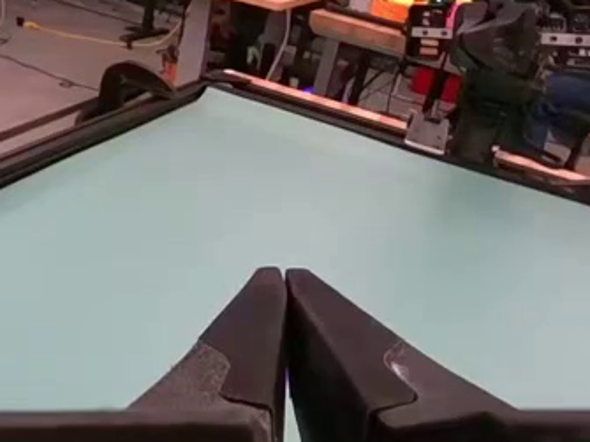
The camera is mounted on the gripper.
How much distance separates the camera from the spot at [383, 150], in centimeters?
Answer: around 78.5 cm
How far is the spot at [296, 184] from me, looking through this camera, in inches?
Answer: around 24.1 in
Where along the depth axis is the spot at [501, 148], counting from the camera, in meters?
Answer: around 0.772 m
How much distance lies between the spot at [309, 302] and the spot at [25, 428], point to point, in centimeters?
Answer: around 5.9 cm
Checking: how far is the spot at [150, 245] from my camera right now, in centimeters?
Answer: around 43.2 cm
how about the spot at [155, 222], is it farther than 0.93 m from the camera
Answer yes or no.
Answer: no
